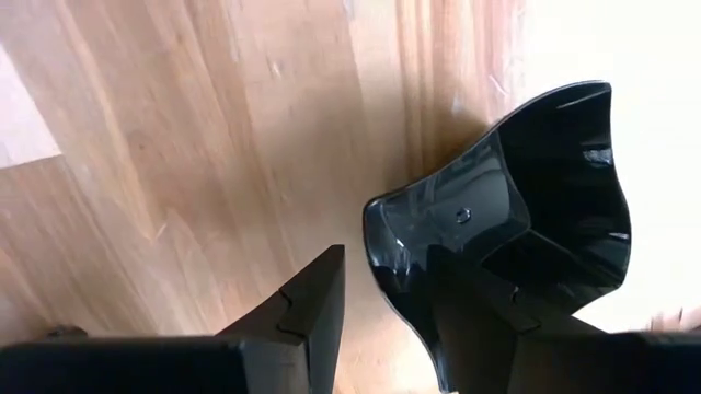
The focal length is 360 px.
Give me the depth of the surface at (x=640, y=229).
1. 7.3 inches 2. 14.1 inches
1

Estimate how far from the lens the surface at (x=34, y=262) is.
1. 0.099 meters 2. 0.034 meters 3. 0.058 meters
1

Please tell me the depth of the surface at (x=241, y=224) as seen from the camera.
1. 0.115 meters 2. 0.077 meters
1

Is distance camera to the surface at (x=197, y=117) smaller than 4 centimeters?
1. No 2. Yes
1

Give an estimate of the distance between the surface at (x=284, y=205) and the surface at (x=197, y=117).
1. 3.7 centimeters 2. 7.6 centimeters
1

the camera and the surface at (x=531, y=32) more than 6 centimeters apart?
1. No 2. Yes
2

